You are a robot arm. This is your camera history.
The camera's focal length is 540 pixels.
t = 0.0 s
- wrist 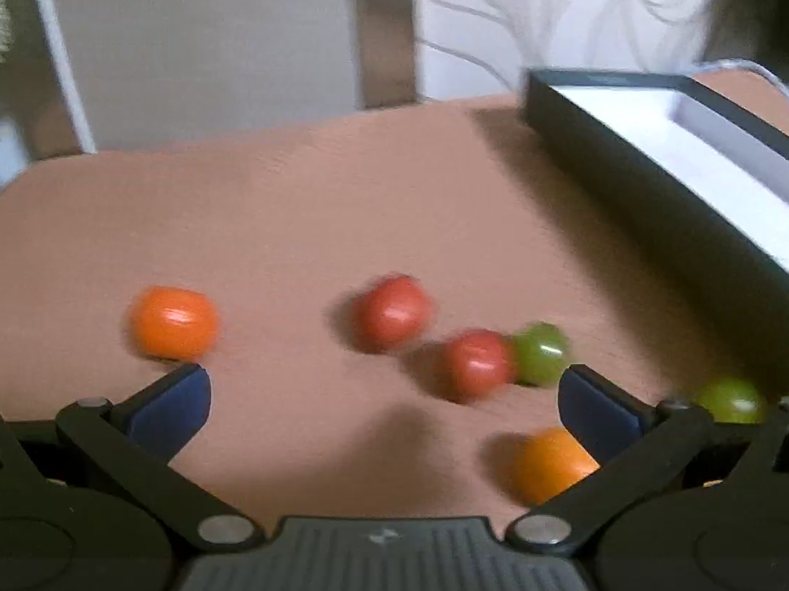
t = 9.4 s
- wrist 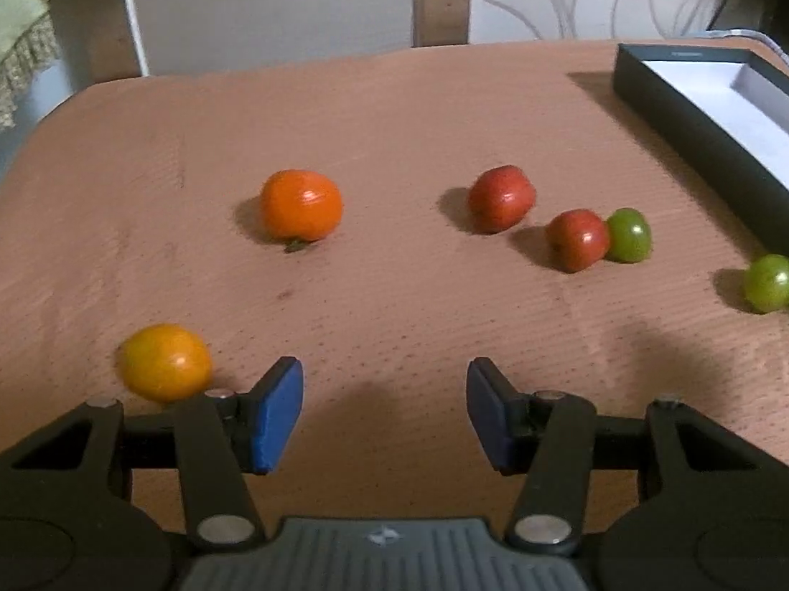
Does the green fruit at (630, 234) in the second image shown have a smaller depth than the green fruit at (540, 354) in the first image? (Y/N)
N

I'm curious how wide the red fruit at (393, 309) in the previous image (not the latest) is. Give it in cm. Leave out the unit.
3.8

